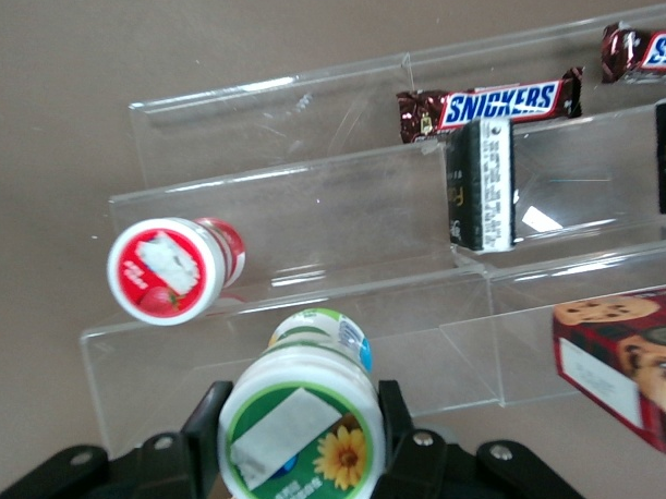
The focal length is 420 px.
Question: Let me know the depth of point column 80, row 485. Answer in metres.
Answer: About 0.093 metres.

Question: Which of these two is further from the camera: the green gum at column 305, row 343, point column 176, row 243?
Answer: Point column 176, row 243 is deeper.

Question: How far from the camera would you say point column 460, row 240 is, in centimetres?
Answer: 25.9 centimetres.

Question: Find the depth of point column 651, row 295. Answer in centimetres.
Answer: 21.7 centimetres.

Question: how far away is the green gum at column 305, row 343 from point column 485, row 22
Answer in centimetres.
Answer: My estimate is 34.4 centimetres.

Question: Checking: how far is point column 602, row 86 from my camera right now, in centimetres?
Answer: Maybe 36.3 centimetres.

